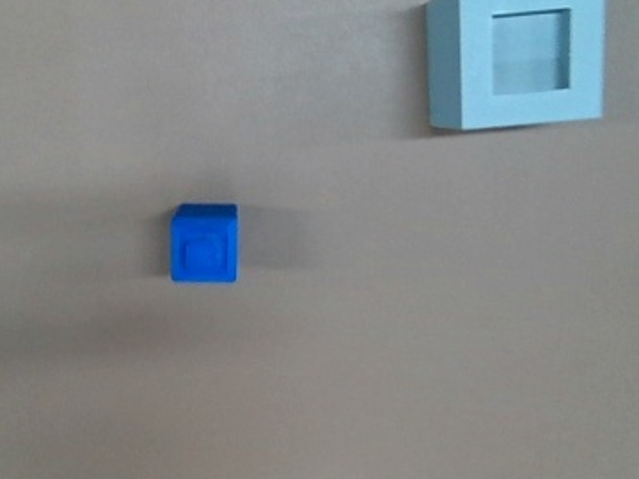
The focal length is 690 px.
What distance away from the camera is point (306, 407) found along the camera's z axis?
561 mm

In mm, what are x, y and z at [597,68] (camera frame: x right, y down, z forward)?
(174, -108, 459)

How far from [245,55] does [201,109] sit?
0.051 meters

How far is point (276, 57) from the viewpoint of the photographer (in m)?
0.507

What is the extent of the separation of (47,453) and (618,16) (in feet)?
1.835

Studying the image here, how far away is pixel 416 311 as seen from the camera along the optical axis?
555 millimetres

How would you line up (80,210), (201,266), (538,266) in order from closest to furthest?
(201,266) < (80,210) < (538,266)

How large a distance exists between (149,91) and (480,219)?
269 mm

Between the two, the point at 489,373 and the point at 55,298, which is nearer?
the point at 55,298

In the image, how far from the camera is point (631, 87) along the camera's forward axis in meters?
0.539

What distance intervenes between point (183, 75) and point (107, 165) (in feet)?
0.292

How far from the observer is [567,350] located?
57.5cm

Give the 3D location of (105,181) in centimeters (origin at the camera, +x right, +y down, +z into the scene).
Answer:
(-16.3, -4.4, 50.9)

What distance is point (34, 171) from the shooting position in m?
0.502

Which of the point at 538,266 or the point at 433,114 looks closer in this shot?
the point at 433,114

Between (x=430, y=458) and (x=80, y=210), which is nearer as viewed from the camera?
(x=80, y=210)

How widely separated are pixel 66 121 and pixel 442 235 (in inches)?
11.82

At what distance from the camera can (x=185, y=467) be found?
0.560 meters

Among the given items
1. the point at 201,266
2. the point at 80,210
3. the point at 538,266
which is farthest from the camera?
the point at 538,266

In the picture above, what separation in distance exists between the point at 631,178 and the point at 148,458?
1.455 feet

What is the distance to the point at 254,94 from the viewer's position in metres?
0.510

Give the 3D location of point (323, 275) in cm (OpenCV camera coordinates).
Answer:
(0.2, 2.9, 54.1)

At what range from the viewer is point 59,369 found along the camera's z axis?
1.749ft
